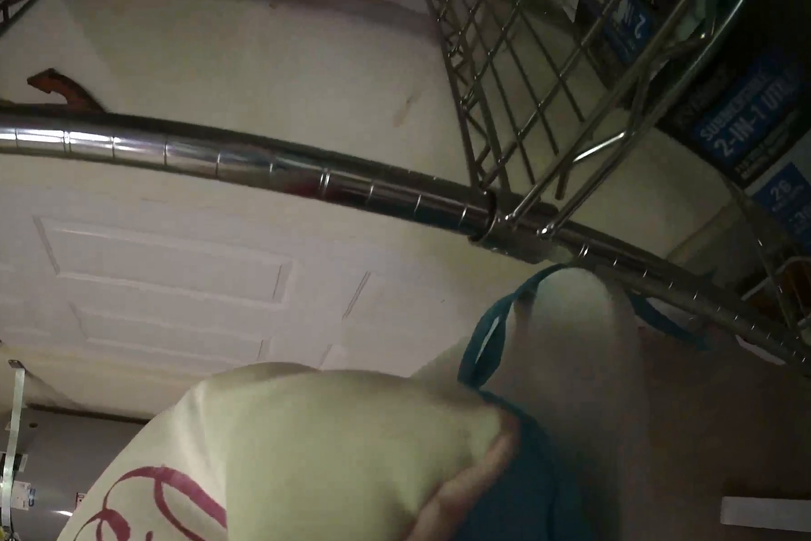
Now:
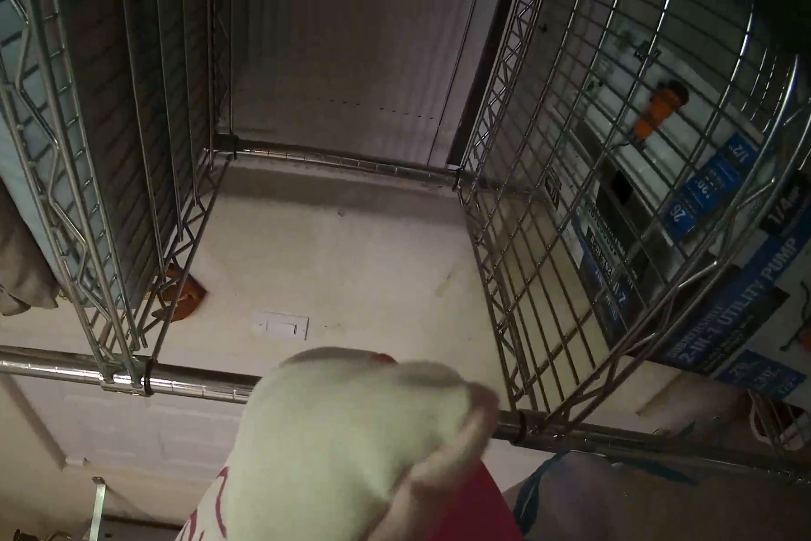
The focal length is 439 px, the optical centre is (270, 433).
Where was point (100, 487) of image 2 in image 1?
[19, 372]
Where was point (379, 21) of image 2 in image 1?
out of view
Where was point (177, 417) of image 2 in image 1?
[91, 285]
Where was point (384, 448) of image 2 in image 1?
moved
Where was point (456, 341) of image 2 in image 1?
hidden
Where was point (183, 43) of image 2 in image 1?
out of view
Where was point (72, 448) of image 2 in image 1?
out of view
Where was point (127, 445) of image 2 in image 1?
[40, 320]
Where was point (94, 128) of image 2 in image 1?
out of view
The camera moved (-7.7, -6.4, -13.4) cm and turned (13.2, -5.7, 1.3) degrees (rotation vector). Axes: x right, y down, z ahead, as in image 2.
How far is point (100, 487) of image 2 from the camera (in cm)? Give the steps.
Match in image 1: (19, 372)
Lens distortion: too large to triangulate
Estimated depth ≈ 190.0 cm
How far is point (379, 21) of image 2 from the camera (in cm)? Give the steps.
Match in image 1: out of view, so can't triangulate
Estimated depth ≈ 53.5 cm
